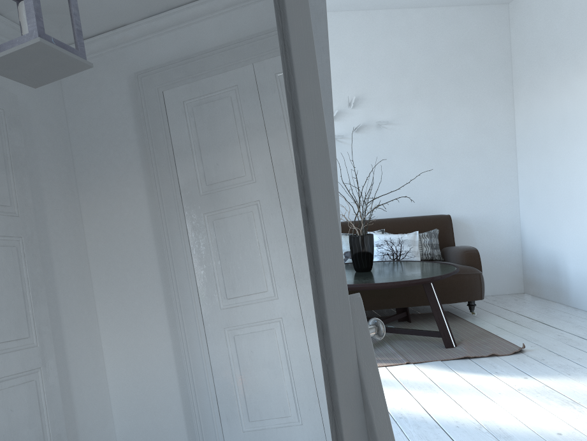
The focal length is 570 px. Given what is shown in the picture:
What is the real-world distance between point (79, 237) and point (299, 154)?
0.28 metres

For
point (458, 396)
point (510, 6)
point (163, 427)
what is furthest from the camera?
point (510, 6)

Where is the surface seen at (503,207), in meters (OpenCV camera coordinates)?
(2.05, -0.12, 5.57)

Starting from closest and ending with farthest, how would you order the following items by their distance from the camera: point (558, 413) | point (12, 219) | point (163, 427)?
point (12, 219) → point (163, 427) → point (558, 413)

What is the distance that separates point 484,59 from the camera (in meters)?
5.52

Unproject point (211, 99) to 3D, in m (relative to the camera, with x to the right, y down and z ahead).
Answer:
(-0.09, -0.13, 0.60)

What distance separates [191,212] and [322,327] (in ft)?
0.70

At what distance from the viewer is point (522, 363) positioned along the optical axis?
333 centimetres

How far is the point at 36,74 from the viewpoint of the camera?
1.59ft

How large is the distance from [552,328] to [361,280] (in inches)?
61.0

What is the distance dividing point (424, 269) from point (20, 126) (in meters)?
3.78

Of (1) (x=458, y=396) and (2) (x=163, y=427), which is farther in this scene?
(1) (x=458, y=396)

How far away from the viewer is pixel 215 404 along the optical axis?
558 millimetres

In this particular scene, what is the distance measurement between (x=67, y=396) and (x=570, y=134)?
4932 millimetres

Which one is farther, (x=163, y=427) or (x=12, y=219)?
(x=163, y=427)

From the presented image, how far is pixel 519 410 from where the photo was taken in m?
2.62

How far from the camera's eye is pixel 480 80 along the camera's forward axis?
552 cm

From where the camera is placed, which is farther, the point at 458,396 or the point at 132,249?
the point at 458,396

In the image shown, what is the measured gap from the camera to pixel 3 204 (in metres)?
0.45

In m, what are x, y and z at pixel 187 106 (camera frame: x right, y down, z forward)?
(-0.11, -0.12, 0.58)

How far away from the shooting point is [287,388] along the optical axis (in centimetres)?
62

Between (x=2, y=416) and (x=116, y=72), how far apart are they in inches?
12.4

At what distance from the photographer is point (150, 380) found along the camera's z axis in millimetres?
516
